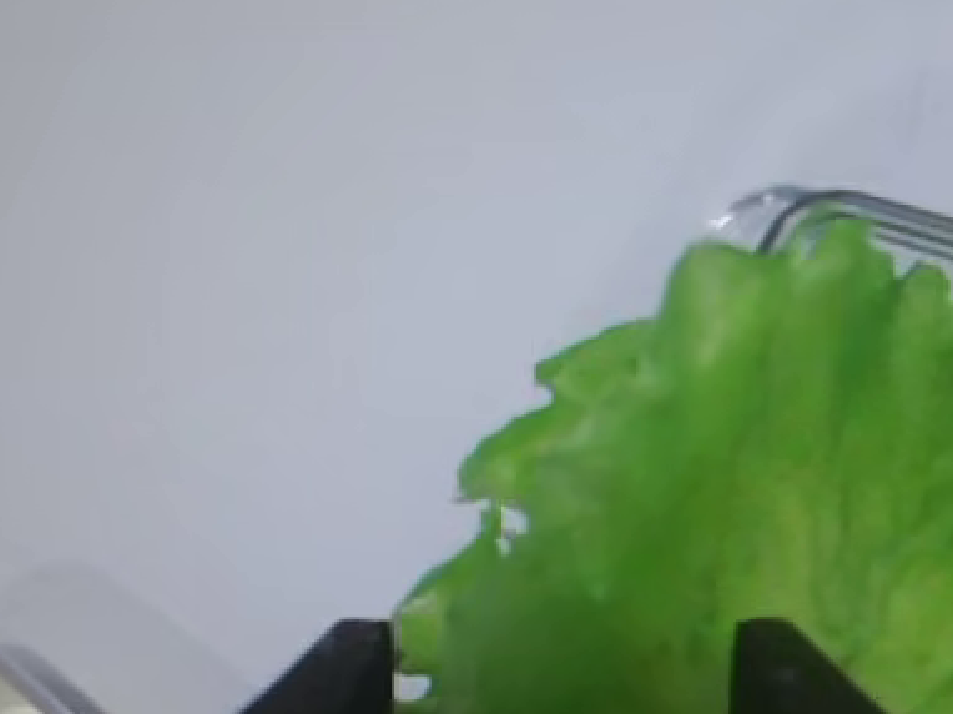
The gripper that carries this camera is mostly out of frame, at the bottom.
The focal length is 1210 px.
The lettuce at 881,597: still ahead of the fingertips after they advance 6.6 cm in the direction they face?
nope
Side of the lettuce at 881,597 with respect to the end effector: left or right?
To center on the lettuce at 881,597, the arm must translate right.
